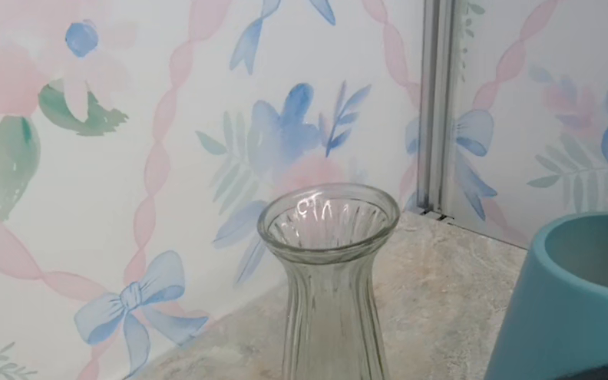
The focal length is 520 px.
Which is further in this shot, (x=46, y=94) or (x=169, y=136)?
(x=169, y=136)

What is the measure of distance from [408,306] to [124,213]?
0.345 meters

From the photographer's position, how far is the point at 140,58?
52.1 cm

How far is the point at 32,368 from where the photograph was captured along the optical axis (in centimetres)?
49.0

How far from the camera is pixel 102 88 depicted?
0.500 metres

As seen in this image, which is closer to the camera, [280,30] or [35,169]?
[35,169]

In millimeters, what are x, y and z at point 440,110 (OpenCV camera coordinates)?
(185, -97, 822)

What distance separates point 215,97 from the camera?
1.935 feet

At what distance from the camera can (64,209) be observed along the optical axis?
492 millimetres

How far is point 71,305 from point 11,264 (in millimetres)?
79

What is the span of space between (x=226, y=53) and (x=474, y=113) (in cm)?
38.7

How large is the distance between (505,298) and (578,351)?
41.0 cm

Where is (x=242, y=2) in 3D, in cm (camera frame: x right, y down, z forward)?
(-7.2, -17.9, 59.1)

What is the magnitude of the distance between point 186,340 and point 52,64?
1.098 ft

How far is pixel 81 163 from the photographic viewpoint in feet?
1.627

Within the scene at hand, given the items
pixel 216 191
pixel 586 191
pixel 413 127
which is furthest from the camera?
pixel 413 127

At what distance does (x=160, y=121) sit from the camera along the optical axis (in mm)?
548

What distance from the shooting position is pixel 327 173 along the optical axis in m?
0.740

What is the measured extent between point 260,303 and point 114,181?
24.1 cm

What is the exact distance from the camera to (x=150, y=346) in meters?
0.590

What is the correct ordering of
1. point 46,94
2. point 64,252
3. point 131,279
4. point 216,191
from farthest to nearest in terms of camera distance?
1. point 216,191
2. point 131,279
3. point 64,252
4. point 46,94

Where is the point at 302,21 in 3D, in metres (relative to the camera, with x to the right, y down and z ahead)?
(-0.009, -0.174, 0.651)
